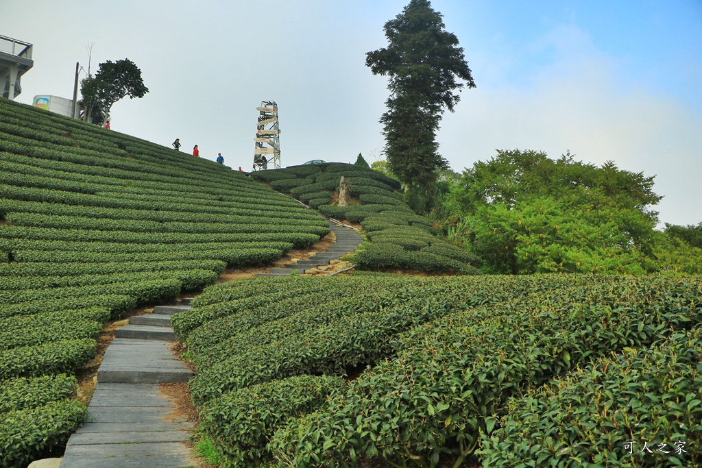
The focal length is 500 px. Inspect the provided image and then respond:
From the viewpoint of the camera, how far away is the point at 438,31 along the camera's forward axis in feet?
94.2

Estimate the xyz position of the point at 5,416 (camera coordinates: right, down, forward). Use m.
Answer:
(-3.44, 1.82, 5.00)

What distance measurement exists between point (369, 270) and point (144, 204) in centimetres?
836

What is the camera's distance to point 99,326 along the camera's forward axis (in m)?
8.15

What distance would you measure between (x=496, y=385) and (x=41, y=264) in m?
11.2

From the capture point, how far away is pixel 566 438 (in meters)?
2.71

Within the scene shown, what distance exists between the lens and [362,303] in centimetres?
624

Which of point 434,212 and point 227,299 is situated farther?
point 434,212

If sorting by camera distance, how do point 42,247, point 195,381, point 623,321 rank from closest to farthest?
point 623,321 → point 195,381 → point 42,247

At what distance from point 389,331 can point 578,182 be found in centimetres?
1640

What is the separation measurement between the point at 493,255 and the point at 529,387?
1472 cm

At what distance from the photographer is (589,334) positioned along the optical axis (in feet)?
12.1

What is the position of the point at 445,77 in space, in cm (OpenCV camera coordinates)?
(550, -905, 2909)

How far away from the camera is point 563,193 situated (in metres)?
18.6

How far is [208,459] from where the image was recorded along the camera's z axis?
4379 mm

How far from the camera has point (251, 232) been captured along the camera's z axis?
17578mm

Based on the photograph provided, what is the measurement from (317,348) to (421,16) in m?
28.3

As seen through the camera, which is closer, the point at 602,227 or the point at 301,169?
the point at 602,227

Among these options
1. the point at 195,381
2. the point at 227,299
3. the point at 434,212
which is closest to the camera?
the point at 195,381

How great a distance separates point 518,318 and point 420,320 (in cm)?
136

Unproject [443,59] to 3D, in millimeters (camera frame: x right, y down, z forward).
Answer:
(5265, -9982, 28688)

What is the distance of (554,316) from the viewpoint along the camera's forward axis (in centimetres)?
394
